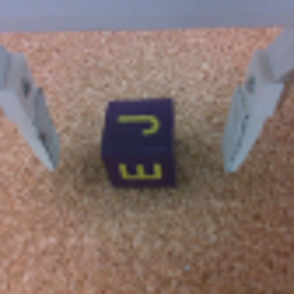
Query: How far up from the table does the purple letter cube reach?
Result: 3.6 centimetres.
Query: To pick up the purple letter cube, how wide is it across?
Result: 3.4 centimetres.
